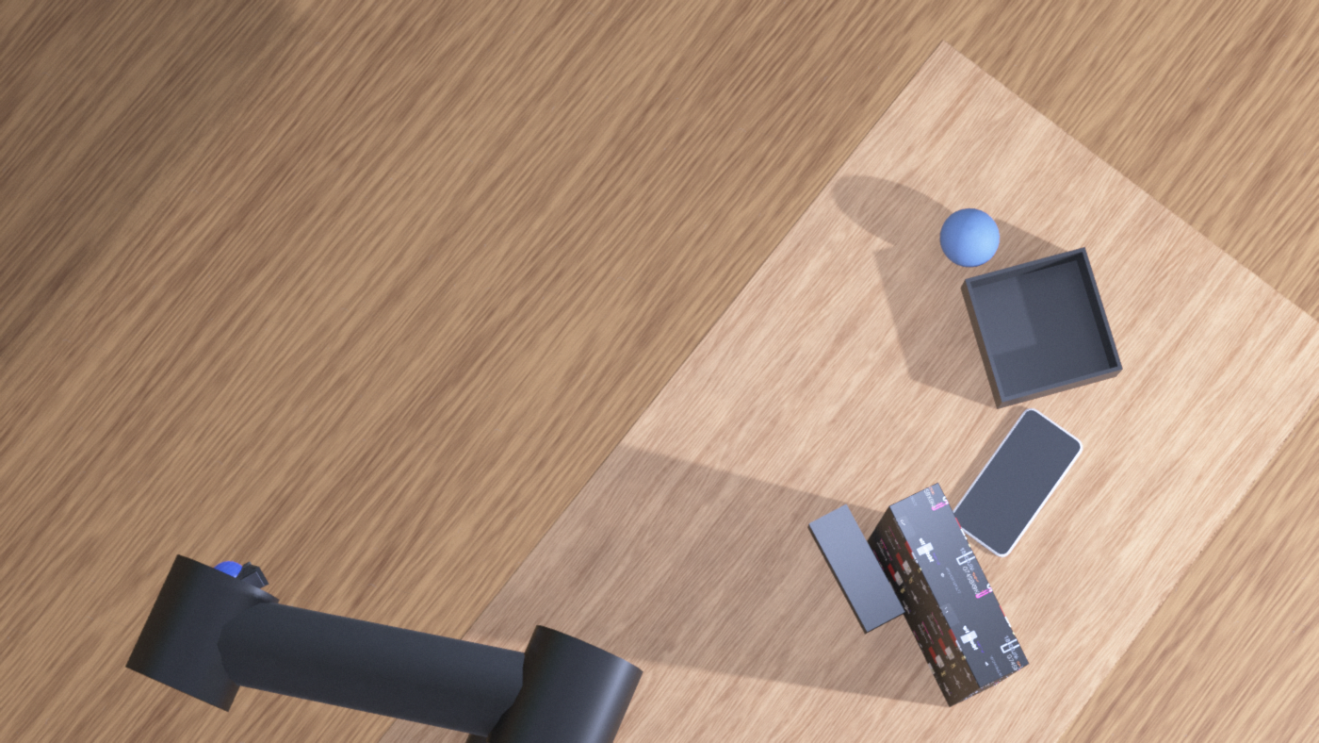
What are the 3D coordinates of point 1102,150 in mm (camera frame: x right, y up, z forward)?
(655, 327, 4226)

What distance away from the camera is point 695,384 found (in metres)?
3.210

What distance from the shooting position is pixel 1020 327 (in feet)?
10.571

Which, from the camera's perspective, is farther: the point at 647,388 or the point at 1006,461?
the point at 647,388

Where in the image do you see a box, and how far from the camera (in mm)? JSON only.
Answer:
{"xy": [945, 596], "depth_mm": 2884}

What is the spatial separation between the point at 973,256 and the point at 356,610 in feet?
4.223

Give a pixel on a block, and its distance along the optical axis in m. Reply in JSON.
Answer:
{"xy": [855, 569], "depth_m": 3.142}

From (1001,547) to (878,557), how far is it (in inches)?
5.55

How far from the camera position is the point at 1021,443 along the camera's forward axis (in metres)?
3.192

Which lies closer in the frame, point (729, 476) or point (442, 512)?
point (729, 476)

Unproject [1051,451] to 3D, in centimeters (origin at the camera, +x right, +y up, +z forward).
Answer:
(43.8, -8.9, 319.1)

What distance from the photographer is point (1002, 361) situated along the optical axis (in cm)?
321.5

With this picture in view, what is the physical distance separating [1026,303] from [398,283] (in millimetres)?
1244

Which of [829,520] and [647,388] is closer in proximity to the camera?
[829,520]

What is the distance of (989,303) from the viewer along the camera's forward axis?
10.588 ft

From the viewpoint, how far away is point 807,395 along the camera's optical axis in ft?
10.528

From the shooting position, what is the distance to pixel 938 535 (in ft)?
9.499

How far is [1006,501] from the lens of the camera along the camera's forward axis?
3.180 m

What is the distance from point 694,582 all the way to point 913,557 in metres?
0.350
